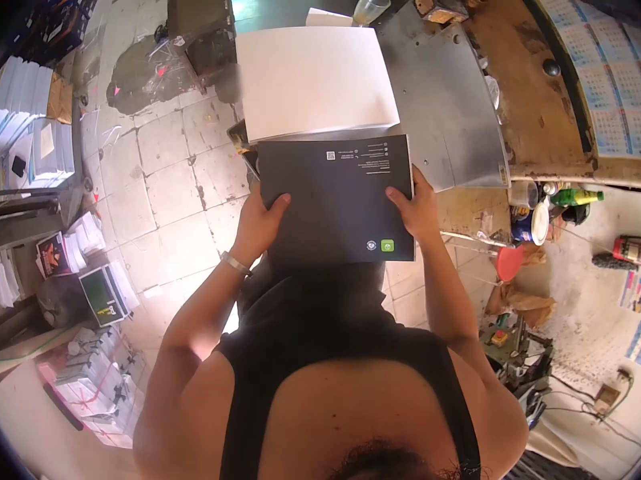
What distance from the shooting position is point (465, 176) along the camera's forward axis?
1.694ft

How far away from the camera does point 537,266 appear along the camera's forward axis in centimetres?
120.3

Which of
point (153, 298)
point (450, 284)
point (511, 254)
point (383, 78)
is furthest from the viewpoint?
point (511, 254)

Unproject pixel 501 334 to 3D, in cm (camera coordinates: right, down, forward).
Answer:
(96.0, 50.9, 99.4)

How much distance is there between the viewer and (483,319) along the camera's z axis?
1612mm

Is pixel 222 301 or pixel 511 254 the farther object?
pixel 511 254

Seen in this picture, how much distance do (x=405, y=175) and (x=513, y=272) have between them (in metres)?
1.292

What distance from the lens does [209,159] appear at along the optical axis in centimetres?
108.3

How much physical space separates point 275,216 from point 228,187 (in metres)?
0.852

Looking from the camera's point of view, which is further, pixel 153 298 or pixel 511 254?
pixel 511 254

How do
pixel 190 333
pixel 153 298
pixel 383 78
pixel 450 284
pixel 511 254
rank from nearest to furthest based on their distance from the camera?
1. pixel 190 333
2. pixel 450 284
3. pixel 383 78
4. pixel 153 298
5. pixel 511 254

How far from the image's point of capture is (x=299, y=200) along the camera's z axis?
0.454 m

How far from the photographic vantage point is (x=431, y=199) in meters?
0.405

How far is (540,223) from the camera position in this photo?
408mm

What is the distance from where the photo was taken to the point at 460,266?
4.938 ft

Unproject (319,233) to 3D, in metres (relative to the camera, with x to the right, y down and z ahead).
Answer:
(-0.001, -0.011, 0.468)

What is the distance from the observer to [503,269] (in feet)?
3.688

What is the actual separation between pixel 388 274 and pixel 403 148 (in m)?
1.100

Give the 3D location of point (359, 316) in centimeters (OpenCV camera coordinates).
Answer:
(7.9, 15.5, 48.2)

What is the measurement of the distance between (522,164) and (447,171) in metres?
0.208

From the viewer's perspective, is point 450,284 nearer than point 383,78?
Yes

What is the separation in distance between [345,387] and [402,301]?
1346 millimetres

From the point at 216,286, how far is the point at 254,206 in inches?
5.67
